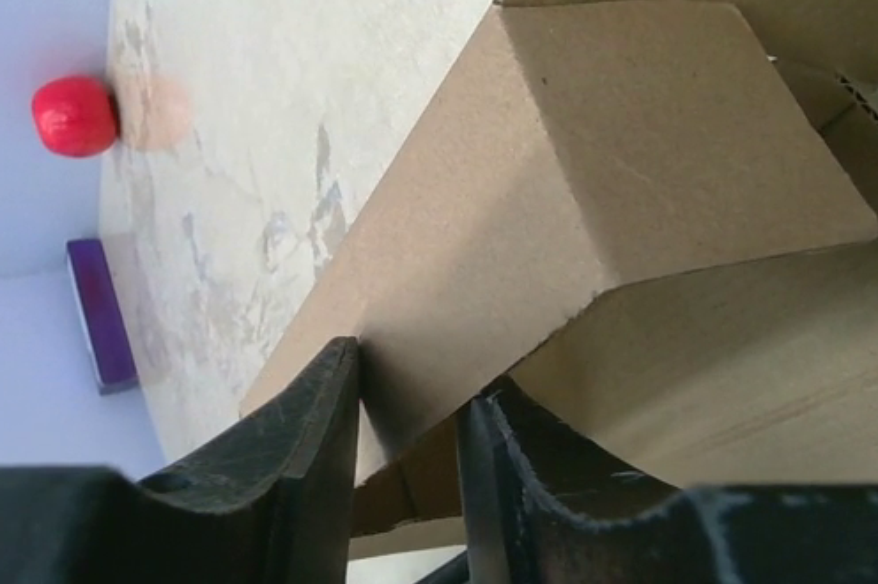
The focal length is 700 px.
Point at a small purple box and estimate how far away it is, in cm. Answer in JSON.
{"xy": [107, 340], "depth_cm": 81.9}
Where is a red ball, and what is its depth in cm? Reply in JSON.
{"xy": [71, 107], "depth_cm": 63.4}
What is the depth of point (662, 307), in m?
0.192
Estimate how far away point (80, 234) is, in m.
0.865
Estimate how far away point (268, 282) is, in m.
0.427
